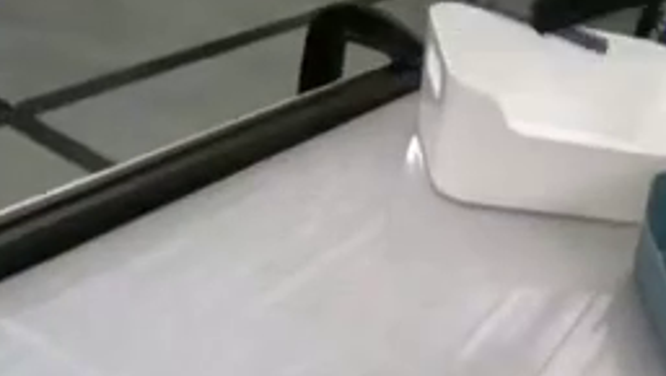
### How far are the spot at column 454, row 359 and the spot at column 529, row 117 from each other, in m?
~0.275 metres

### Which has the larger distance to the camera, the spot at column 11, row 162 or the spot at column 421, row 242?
the spot at column 11, row 162

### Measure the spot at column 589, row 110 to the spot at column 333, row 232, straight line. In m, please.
~0.254 metres

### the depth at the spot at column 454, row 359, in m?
~0.403 metres

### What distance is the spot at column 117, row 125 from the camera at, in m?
~2.058 metres

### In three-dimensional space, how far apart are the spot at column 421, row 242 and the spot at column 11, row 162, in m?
~1.554 metres

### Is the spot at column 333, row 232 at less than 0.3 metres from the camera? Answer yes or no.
no

